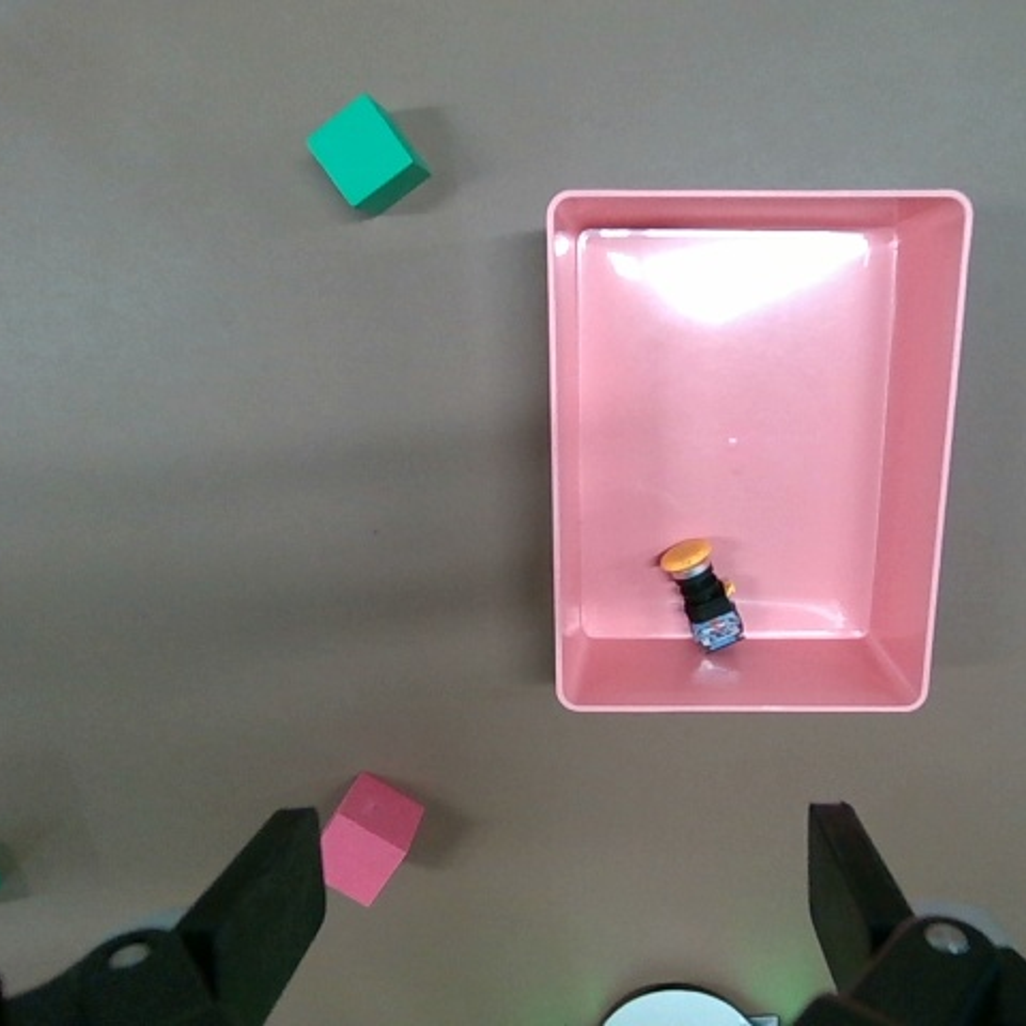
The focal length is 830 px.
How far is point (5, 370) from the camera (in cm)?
59.2
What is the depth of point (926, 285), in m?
0.519
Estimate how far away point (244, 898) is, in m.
0.118
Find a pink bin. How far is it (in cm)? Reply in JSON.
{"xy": [755, 343], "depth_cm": 57.8}
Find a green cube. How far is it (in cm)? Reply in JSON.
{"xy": [366, 154], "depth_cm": 50.9}
